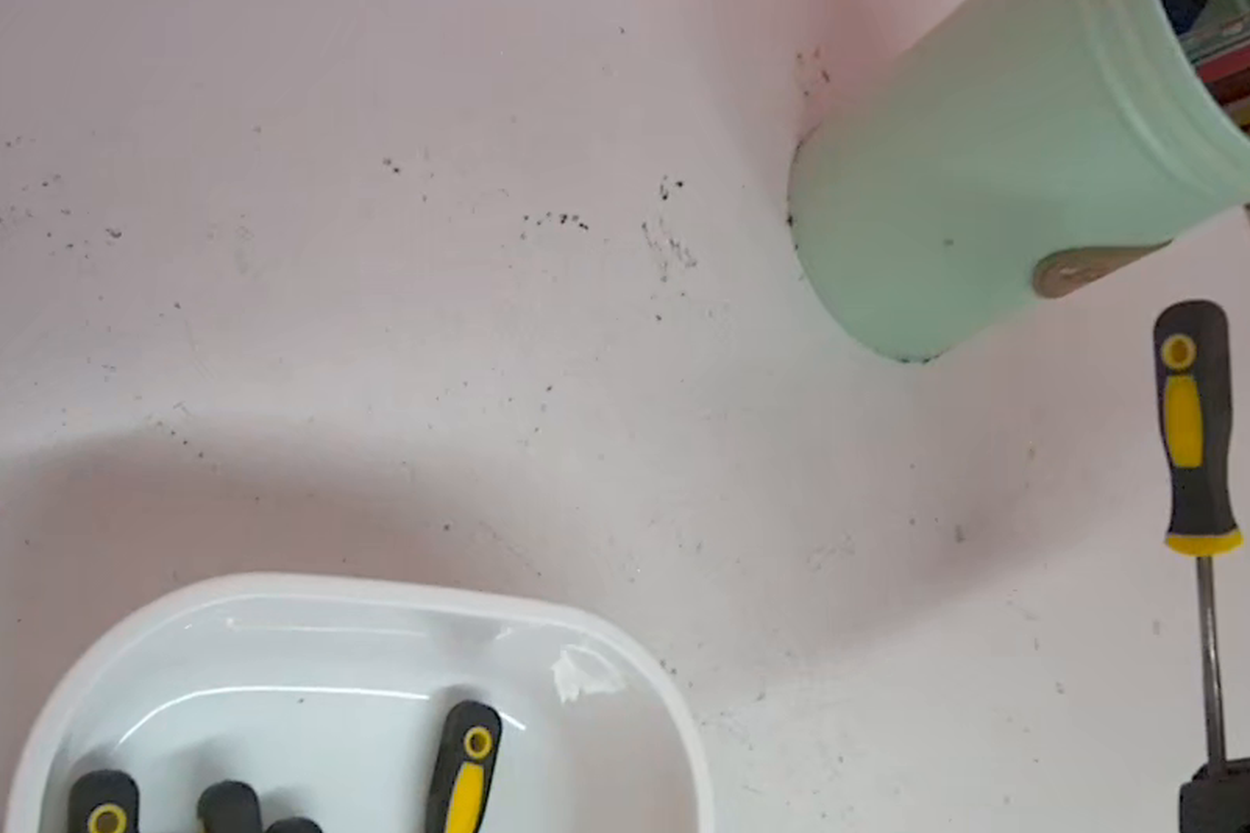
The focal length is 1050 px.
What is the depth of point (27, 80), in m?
0.297
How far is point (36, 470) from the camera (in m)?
0.277
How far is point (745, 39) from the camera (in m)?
0.441
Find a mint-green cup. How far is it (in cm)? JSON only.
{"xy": [1044, 144], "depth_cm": 33.4}
